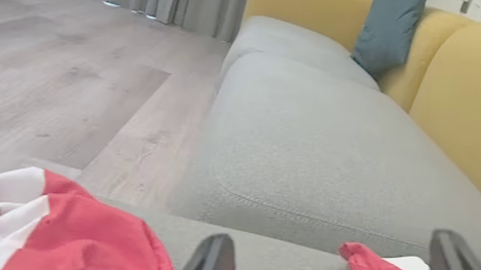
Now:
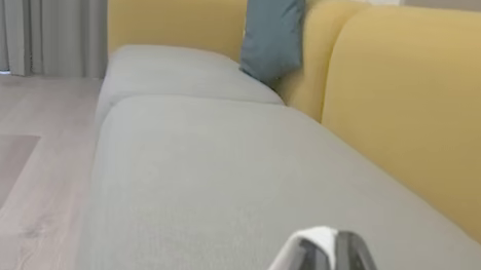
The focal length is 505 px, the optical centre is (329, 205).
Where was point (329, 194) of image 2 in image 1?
[390, 148]
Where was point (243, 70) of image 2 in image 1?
[353, 58]
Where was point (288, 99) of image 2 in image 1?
[385, 89]
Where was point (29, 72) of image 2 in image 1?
[171, 21]
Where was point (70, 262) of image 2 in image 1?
[176, 168]
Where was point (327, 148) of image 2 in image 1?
[405, 127]
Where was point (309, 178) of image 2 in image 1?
[383, 137]
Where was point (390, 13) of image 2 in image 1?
out of view
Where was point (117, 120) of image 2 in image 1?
[245, 64]
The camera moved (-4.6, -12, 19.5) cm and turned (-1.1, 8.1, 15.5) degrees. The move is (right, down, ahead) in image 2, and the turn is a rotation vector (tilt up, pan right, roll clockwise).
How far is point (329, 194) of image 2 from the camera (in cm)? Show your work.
In image 1: (390, 148)
Lens distortion: small
With the camera's turn undone = (390, 148) rotated by (1.1, -8.1, -15.5) degrees = (301, 134)
Disparity in y = 134 - 194 = -60 px
Pixels from centre = 134 - 205 = -71 px
Depth = (focal length * move down - pixels from centre * move ahead) / disparity = (505 * (-12) - (-71) * 19.5) / (-60) = (-6060 - (-1384.5)) / (-60) = -4675.5 / (-60) = 77.9 cm
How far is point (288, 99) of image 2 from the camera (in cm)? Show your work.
In image 1: (385, 89)
Lens distortion: small
With the camera's turn undone = (385, 89) rotated by (1.1, -8.1, -15.5) degrees = (280, 78)
Disparity in y = 78 - 99 = -21 px
Pixels from centre = 78 - 205 = -127 px
Depth = (focal length * move down - pixels from centre * move ahead) / disparity = (505 * (-12) - (-127) * 19.5) / (-21) = (-6060 - (-2476.5)) / (-21) = -3583.5 / (-21) = 170.6 cm
